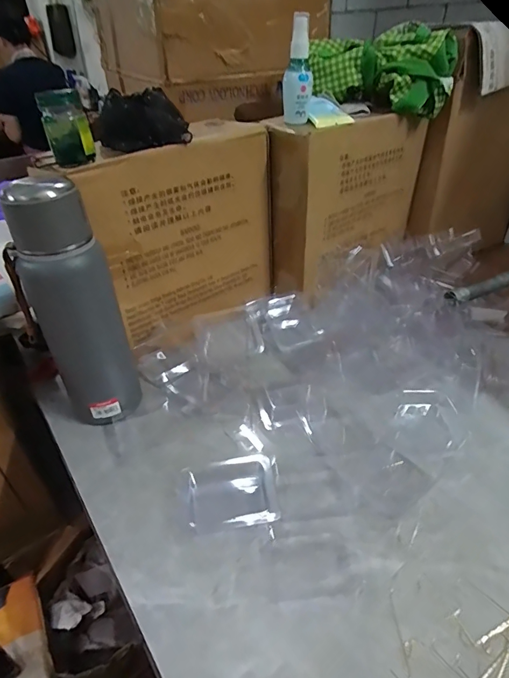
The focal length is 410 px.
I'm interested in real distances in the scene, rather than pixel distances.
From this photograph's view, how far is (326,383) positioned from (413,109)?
44.4 cm

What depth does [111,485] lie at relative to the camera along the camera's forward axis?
43.7cm

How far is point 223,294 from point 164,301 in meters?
0.100

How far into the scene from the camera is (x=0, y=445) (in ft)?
1.958

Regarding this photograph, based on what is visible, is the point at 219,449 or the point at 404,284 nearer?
the point at 219,449

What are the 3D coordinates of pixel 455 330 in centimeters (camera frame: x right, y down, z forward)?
(28.0, -1.2, 57.0)

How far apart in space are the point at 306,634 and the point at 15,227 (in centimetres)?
42.0

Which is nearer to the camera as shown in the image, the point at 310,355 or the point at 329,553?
the point at 329,553

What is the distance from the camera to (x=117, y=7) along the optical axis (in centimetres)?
78.7

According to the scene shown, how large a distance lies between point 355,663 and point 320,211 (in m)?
0.520

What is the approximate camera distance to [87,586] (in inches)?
25.38

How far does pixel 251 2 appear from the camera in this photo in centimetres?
67.7

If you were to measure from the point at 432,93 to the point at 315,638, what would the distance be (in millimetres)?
682

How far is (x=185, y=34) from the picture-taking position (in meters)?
0.631

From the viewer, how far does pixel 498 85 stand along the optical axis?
0.633 metres

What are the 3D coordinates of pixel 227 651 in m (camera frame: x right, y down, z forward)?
(-0.021, 0.239, 0.313)

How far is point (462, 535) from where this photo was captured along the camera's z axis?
0.375m

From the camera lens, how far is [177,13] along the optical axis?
60.6 centimetres

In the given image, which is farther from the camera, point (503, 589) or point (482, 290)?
point (482, 290)

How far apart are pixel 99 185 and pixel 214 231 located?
6.86 inches

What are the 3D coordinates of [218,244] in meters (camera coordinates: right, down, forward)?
(-0.052, -0.137, 0.592)

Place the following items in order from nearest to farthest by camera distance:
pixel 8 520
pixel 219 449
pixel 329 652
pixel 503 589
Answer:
pixel 329 652 < pixel 503 589 < pixel 219 449 < pixel 8 520

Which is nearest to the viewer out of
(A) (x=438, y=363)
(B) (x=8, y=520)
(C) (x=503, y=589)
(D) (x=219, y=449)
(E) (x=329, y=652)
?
(E) (x=329, y=652)
